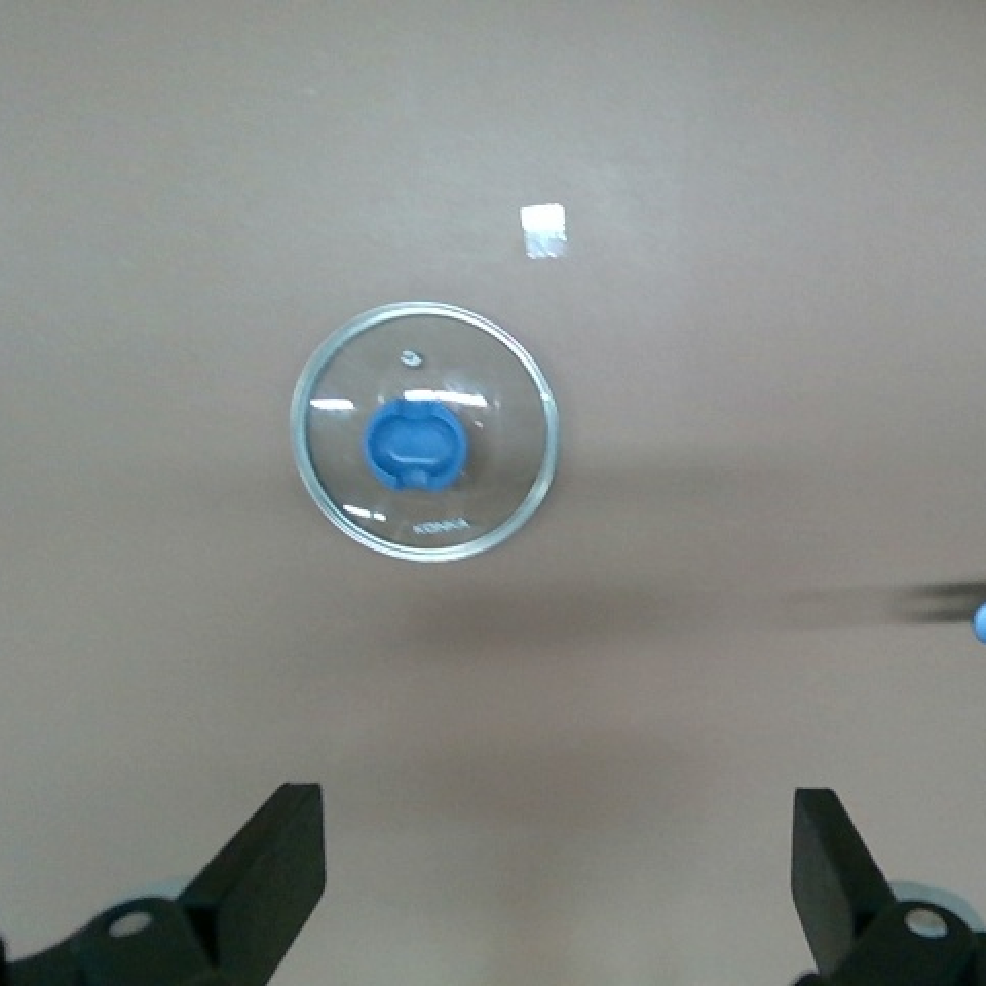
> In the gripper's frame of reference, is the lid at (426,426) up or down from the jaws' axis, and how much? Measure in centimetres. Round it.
8 cm up
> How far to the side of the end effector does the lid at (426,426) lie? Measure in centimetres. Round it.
10 cm left
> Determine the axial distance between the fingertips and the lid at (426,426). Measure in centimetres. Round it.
around 33 cm
